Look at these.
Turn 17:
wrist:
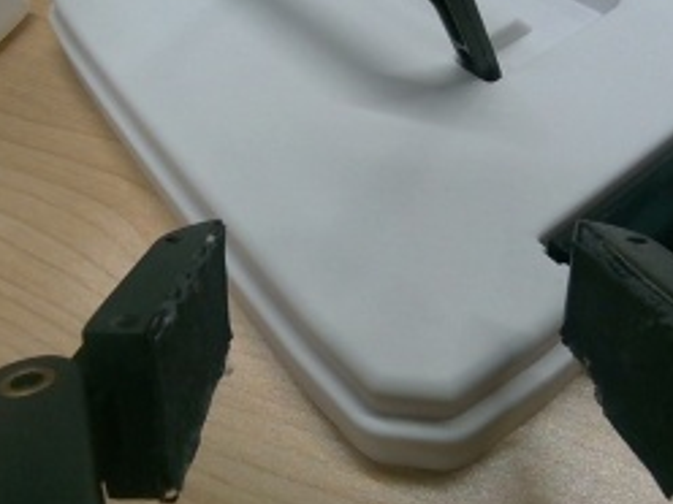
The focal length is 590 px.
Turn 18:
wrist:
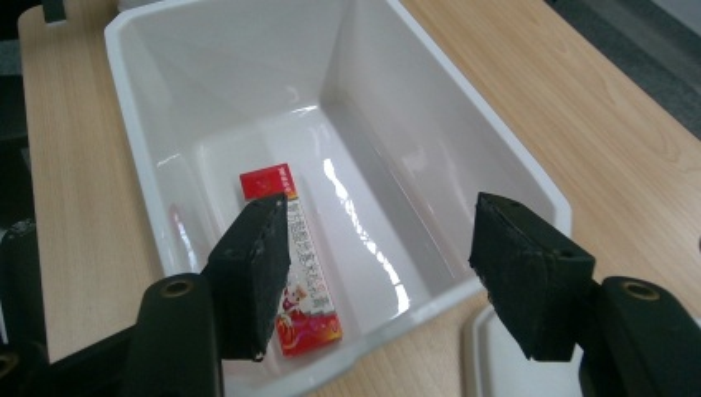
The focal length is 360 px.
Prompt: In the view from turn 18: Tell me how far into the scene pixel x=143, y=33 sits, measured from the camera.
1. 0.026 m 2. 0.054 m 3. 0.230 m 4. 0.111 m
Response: 3.

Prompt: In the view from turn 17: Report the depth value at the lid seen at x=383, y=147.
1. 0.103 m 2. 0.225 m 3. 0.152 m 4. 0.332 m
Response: 3.

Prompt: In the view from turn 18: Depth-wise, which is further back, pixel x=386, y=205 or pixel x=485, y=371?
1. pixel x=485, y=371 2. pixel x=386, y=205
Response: 2.

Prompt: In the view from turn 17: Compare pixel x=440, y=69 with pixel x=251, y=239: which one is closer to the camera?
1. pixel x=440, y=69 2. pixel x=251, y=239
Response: 2.

